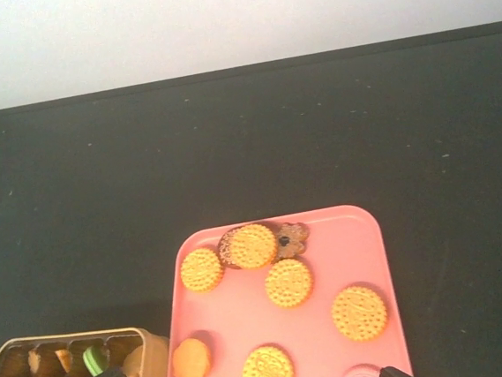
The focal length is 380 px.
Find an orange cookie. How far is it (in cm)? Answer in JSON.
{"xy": [360, 313], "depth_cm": 33.2}
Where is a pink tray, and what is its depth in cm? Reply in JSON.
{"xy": [229, 316], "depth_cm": 38.1}
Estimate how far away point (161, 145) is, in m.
0.550
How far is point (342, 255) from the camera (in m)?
0.374
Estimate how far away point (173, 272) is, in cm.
43.2
